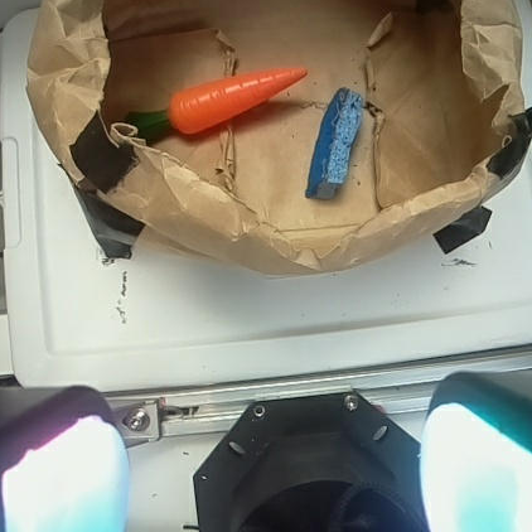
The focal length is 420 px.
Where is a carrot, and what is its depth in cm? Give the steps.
Location: (235, 97)
Opposite edges: (211, 82), (225, 120)
Span in pixels = sqrt((225 - 211)**2 + (120 - 82)**2) = 40 px
True span ~ 2.6 cm
Depth = focal length * true span / span in pixels = 420 * 2.6 / 40 = 27.3 cm
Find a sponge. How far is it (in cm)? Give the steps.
Location: (334, 143)
Opposite edges: (321, 198), (350, 90)
Span in pixels = sqrt((350 - 321)**2 + (198 - 90)**2) = 112 px
True span ~ 7.7 cm
Depth = focal length * true span / span in pixels = 420 * 7.7 / 112 = 28.9 cm
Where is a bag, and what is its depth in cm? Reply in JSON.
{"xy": [255, 228], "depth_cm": 17.0}
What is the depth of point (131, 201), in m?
0.19
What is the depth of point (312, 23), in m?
0.31
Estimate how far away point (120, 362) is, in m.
0.29
